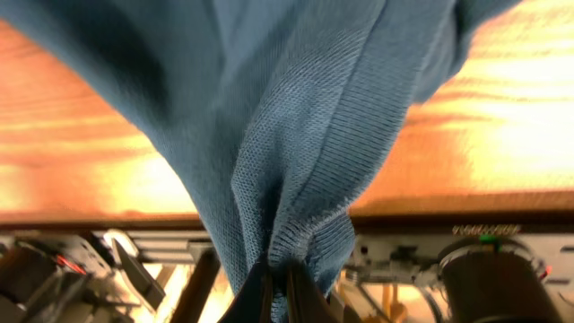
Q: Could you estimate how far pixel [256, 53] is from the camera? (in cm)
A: 18.4cm
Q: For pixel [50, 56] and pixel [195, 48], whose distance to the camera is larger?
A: Pixel [50, 56]
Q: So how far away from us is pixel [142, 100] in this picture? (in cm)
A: 21.0cm
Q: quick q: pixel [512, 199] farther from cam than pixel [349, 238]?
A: Yes
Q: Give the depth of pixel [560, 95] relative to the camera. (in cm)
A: 17.5cm
